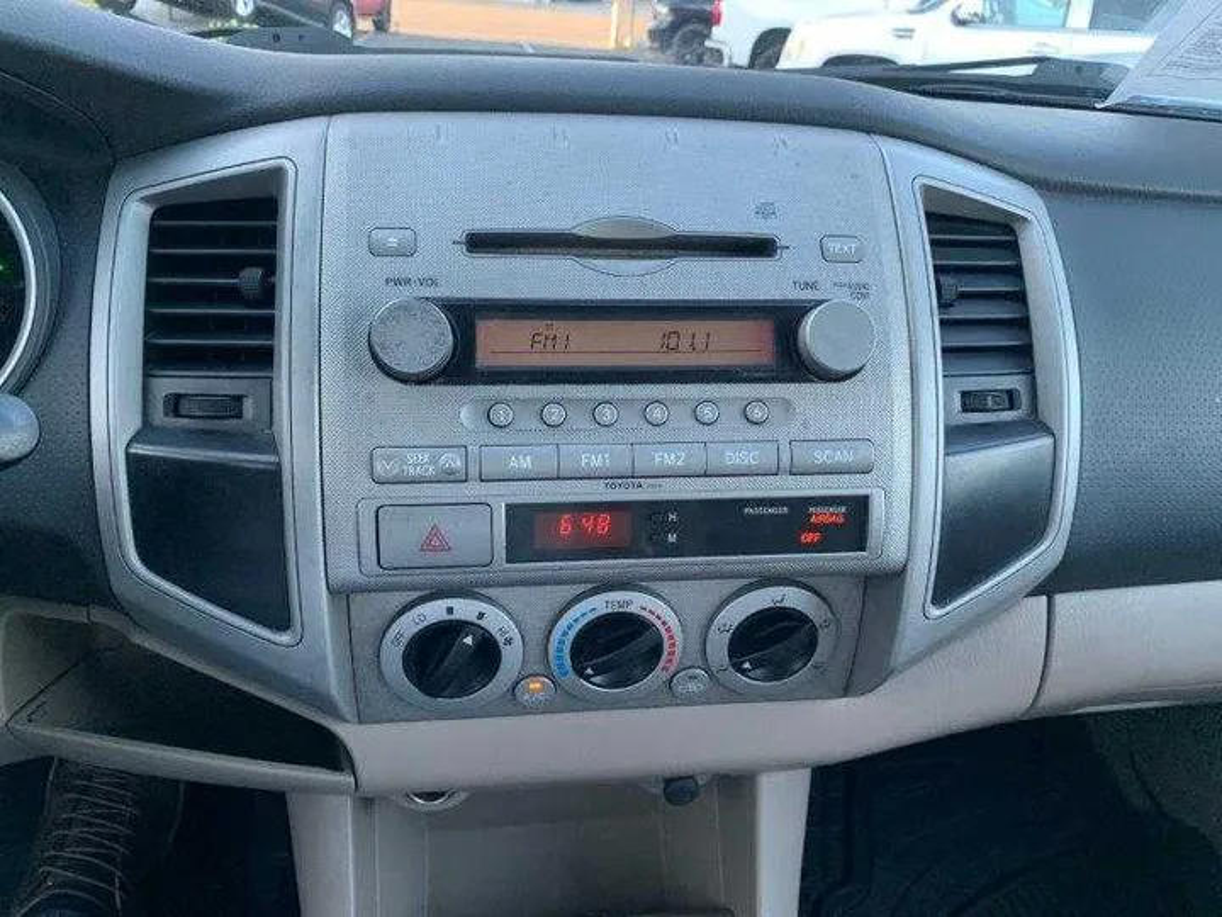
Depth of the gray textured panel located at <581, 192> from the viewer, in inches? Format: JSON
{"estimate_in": 32.8}
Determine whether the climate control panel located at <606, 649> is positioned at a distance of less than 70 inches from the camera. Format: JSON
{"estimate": true}
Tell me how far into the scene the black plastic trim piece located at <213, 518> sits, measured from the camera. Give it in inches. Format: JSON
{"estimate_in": 32.7}
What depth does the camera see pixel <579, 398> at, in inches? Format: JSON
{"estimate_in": 32.4}
